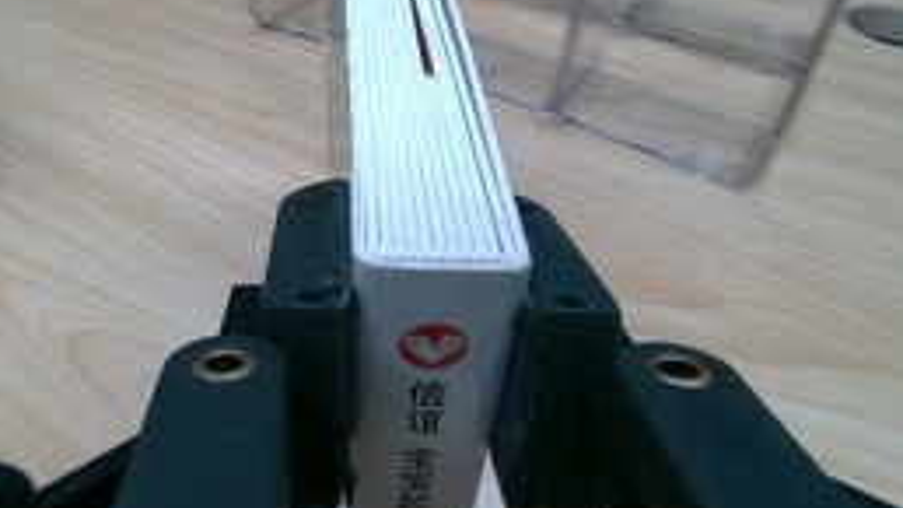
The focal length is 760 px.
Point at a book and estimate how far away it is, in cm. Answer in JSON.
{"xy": [428, 134], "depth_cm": 8.8}
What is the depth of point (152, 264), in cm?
25.4
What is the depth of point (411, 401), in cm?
8.2
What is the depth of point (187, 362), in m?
0.07
